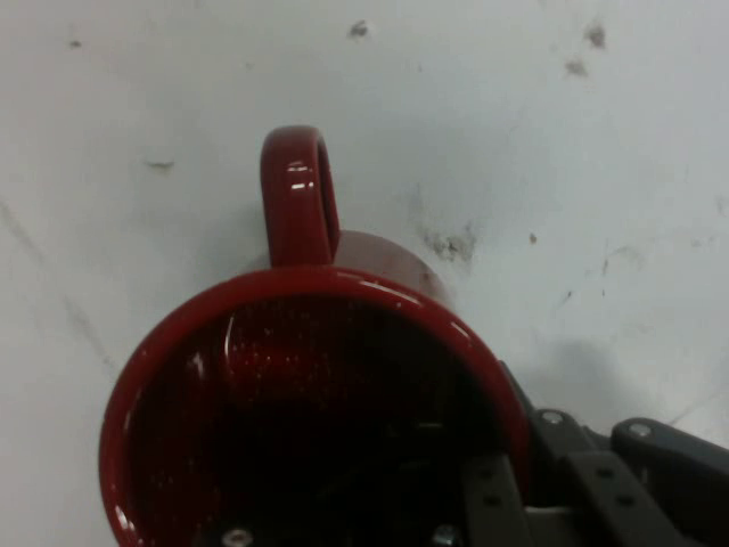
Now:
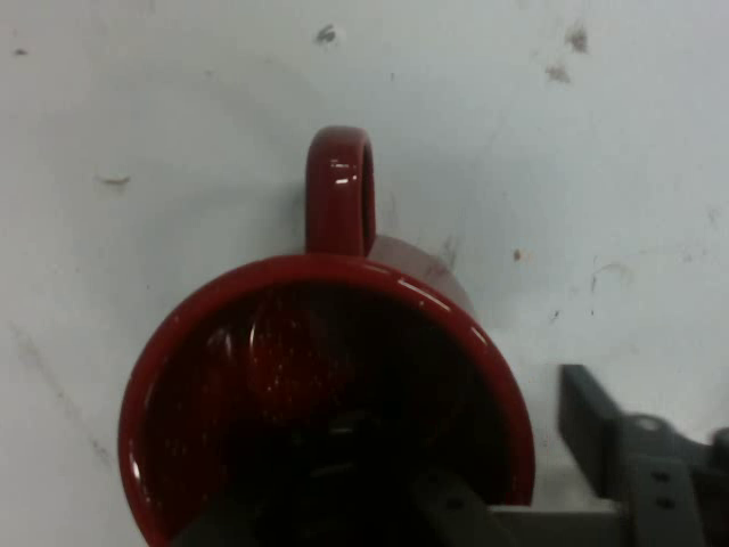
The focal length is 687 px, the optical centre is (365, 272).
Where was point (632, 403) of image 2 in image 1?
[639, 383]
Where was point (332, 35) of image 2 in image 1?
[364, 30]
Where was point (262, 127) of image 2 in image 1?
[297, 115]
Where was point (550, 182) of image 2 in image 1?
[566, 171]
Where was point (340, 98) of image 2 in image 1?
[370, 89]
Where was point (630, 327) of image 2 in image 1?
[639, 308]
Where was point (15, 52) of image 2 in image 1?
[70, 44]
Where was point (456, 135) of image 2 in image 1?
[478, 125]
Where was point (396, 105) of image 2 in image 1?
[423, 96]
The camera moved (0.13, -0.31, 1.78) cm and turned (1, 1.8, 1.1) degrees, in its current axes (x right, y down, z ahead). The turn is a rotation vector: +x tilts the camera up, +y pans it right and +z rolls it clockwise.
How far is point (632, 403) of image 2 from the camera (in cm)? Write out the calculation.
In image 1: (639, 383)
Lens distortion: small
Corrected for the turn = (639, 383) rotated by (-1, -1.8, -1.1) degrees = (617, 389)
Disparity in x = 617 - 632 = -15 px
Pixels from centre = 617 - 365 = 252 px
Depth = (focal length * move right - pixels from centre * move ahead) / disparity = (687 * 0.13 - 252 * 1.78) / (-15) = (89.31 - 448.56) / (-15) = -359.25 / (-15) = 23.9 cm
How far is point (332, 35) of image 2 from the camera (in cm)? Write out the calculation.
In image 1: (364, 30)
Lens distortion: small
Corrected for the turn = (364, 30) rotated by (-1, -1.8, -1.1) degrees = (338, 44)
Disparity in y = 44 - 35 = 9 px, too small to triangulate
Depth ≈ 23.1 cm
